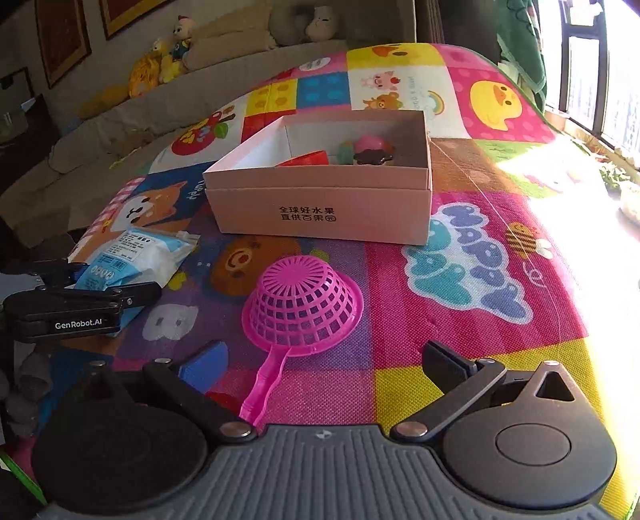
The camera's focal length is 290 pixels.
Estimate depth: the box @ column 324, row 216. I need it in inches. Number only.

9.7

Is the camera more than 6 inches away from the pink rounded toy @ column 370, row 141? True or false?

True

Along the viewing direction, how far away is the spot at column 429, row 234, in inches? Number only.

9.9

